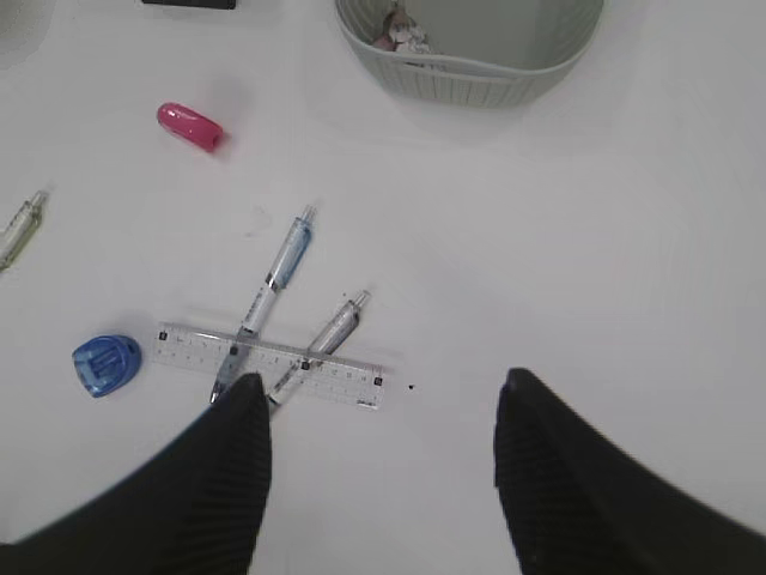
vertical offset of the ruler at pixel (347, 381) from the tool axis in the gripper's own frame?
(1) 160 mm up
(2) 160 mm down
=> 2
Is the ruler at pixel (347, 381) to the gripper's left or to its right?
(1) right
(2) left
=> 2
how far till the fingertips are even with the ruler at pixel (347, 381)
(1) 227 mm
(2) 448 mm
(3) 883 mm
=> 1
